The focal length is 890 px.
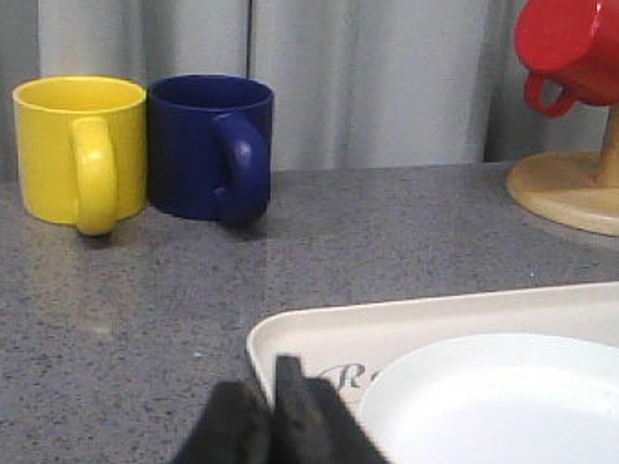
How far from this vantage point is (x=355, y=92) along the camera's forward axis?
2.345ft

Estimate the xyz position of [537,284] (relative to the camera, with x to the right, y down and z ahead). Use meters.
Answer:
(0.139, 0.032, 0.554)

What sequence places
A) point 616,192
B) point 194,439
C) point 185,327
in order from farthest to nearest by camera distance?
point 616,192 > point 185,327 > point 194,439

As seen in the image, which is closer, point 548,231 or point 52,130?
point 52,130

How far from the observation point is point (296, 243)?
586mm

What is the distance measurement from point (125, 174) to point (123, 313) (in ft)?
0.42

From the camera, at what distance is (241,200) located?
571mm

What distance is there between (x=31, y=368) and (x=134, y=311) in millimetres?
73

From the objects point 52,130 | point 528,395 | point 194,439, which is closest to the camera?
point 194,439

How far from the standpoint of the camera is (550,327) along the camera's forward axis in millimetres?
502

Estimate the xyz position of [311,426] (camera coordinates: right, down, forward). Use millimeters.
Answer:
(0, 22, 101)

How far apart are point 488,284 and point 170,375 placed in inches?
8.39

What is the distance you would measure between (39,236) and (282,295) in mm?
170

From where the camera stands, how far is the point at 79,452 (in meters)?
0.38

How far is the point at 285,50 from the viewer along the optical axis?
0.67 m

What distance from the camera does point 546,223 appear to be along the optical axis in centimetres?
64.0

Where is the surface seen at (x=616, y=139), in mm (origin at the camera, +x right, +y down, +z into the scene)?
(223, -67, 666)

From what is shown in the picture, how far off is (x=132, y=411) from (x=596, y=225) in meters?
0.37

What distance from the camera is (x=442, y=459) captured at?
15.37 inches

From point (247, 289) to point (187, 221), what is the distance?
10.5 cm

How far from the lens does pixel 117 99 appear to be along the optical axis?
2.032ft

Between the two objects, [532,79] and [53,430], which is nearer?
[53,430]

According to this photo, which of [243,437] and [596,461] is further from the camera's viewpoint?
[596,461]
